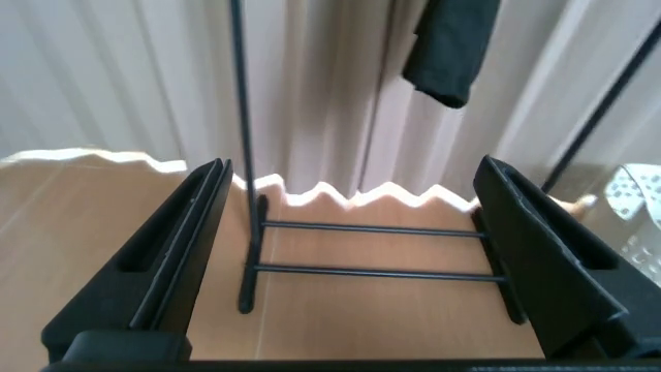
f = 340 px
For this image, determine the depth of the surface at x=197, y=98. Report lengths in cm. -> 105.3
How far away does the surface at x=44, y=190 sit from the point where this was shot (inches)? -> 47.7
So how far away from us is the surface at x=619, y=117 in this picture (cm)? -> 105.6
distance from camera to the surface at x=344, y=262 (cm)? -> 106.7
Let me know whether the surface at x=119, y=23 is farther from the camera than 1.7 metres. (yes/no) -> no
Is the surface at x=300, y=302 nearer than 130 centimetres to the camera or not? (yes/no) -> yes
